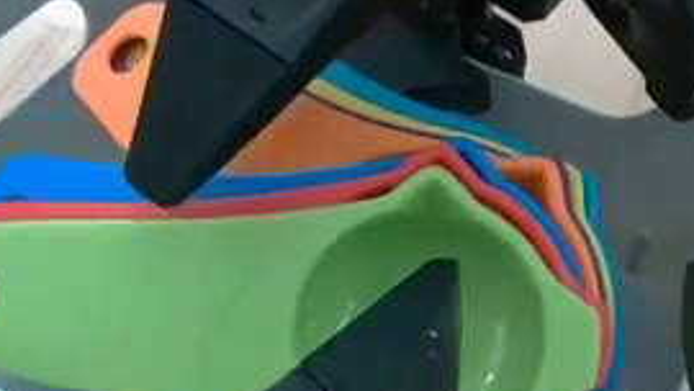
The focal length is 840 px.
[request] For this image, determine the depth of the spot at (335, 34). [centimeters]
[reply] Approximately 15 centimeters.
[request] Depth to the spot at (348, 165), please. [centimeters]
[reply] Approximately 17 centimeters.
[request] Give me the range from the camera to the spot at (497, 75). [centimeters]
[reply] Approximately 21 centimeters.
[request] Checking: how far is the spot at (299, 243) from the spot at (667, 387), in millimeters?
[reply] Approximately 121 millimeters.
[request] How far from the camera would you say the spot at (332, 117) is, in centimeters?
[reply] Approximately 17 centimeters.
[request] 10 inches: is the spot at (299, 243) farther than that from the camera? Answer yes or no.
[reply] No.
